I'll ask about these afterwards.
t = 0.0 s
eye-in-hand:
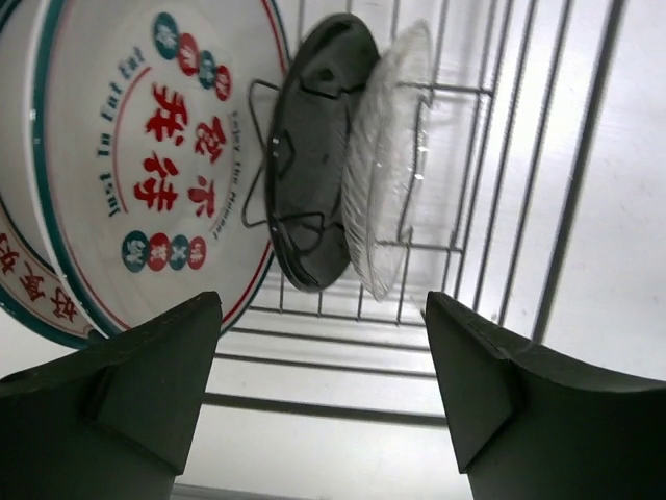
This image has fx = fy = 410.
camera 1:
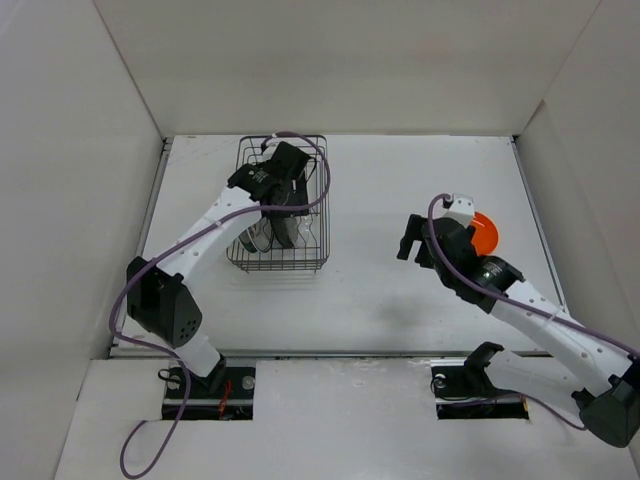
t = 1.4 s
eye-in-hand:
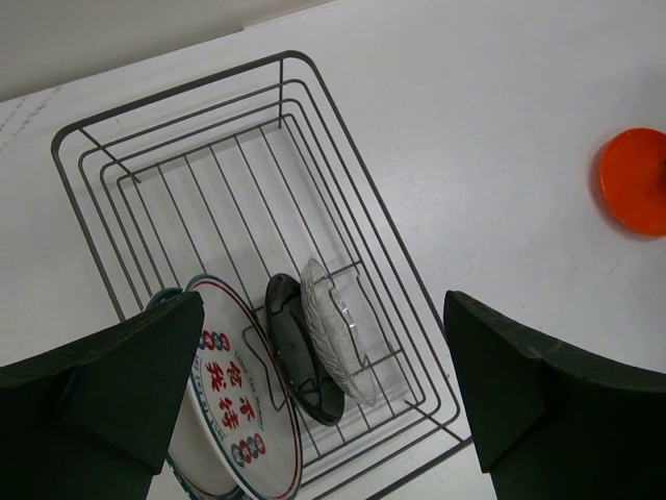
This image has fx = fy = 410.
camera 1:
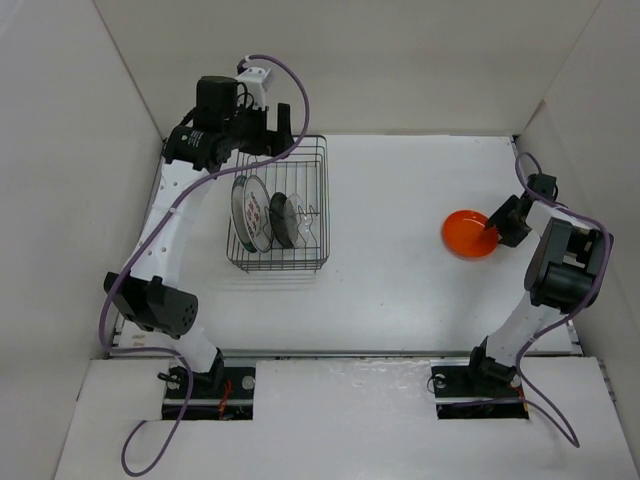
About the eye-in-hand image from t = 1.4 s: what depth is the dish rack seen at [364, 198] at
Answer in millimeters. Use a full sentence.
The distance between the camera and the dish rack seen at [364, 198] comes out to 493 mm.
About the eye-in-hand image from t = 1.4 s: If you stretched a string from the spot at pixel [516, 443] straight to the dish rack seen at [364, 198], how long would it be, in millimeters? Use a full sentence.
Going straight from the spot at pixel [516, 443] to the dish rack seen at [364, 198] covers 417 mm.
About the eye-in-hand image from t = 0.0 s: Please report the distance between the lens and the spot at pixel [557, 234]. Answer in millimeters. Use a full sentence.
From where the picture was taken, the spot at pixel [557, 234] is about 311 mm away.
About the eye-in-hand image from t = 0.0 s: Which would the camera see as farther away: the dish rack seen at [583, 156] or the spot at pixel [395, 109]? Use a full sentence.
Checking the dish rack seen at [583, 156] against the spot at pixel [395, 109], the farther from the camera turns out to be the dish rack seen at [583, 156].
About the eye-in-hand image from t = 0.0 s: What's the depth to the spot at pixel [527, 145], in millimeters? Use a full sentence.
Looking through the camera, the spot at pixel [527, 145] is about 295 mm away.
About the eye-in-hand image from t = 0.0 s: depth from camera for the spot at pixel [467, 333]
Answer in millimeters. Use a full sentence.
Measured from the camera, the spot at pixel [467, 333] is 102 mm away.
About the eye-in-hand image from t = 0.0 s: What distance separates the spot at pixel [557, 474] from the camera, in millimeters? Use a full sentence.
Looking through the camera, the spot at pixel [557, 474] is about 66 mm away.
